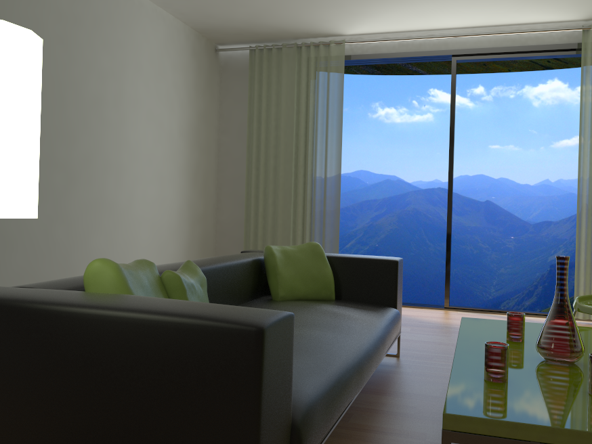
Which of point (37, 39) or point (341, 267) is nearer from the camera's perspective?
point (37, 39)

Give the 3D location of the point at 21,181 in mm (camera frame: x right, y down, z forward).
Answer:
(-570, -84, 1237)

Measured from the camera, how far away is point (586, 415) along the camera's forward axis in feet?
5.46

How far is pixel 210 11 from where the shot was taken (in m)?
5.25

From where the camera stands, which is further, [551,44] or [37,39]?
[551,44]

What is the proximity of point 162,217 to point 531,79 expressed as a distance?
856 centimetres

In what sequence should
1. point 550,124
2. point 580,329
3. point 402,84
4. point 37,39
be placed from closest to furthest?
point 37,39, point 580,329, point 550,124, point 402,84

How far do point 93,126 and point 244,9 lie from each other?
176 cm

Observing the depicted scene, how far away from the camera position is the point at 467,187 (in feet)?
38.2

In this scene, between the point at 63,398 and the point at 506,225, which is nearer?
the point at 63,398

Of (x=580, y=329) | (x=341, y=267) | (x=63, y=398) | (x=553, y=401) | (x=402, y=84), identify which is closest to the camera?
(x=63, y=398)

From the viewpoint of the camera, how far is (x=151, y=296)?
2006mm

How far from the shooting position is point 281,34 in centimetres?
590

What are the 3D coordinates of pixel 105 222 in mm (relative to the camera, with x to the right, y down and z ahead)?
(-1448, 2, 4541)

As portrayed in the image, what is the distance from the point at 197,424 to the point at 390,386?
191cm

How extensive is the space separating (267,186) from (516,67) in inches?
289

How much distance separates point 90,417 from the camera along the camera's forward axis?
1.46 m

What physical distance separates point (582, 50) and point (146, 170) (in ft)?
12.9

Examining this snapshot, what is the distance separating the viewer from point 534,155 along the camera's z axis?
11.3 meters

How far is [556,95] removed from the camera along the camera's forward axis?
36.4 ft

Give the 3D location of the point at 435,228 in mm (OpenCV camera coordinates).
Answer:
(2722, 125, 11798)

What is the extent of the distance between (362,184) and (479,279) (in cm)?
290

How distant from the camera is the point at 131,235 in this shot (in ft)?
16.0
